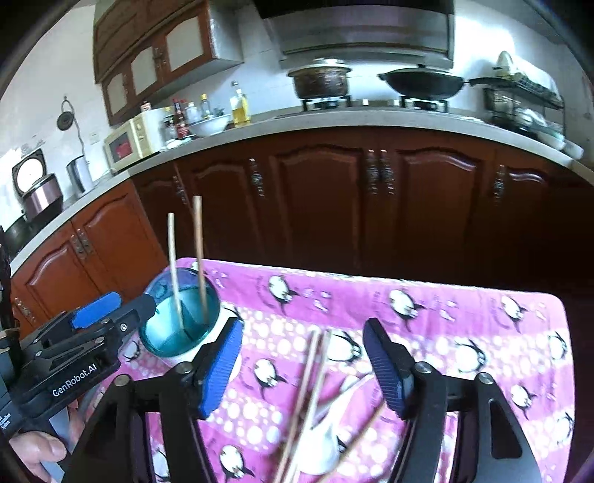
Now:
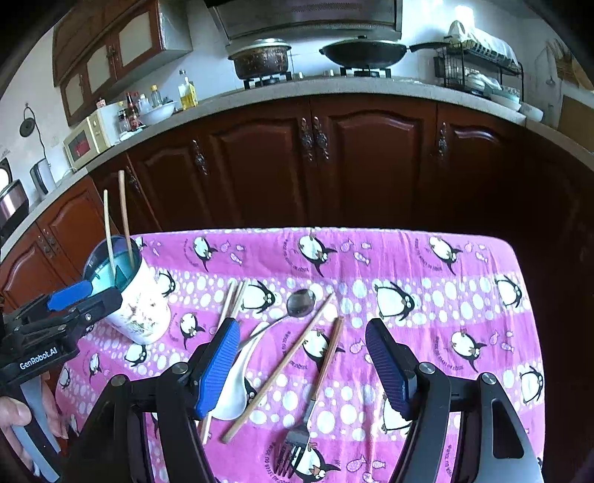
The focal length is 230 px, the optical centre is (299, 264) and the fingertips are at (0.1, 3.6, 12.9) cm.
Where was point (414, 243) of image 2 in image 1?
[490, 302]
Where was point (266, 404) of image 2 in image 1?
[355, 457]
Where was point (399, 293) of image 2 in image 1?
[475, 350]
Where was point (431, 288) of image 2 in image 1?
[501, 345]
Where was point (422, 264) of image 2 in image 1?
[495, 323]
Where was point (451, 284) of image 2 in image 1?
[516, 341]
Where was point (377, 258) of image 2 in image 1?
[459, 316]
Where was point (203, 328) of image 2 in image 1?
[284, 379]
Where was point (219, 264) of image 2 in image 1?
[300, 309]
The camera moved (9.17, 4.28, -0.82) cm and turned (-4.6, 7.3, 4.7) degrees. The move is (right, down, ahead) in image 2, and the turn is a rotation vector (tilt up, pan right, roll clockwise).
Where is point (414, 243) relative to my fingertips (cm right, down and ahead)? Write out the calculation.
In image 1: (490, 302)
Lens distortion: too large to triangulate
Depth by eye ≈ 29.6 cm
Right of the camera ≈ 16.4 cm
Down from the camera ≈ -3.0 cm
Offset = (right, down, depth) − fingertips = (16.4, -3.0, 29.6) − (0.1, 3.6, 12.9) = (16.3, -6.6, 16.7) cm
Between the fingers? no
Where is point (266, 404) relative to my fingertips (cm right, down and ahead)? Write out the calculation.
In image 1: (355, 457)
Lens distortion: too large to triangulate
Depth by eye ≈ 21.6 cm
Right of the camera ≈ -3.7 cm
Down from the camera ≈ 15.4 cm
Offset = (right, down, depth) − fingertips = (-3.7, 15.4, 21.6) − (0.1, 3.6, 12.9) = (-3.8, 11.8, 8.7) cm
Between the fingers? no
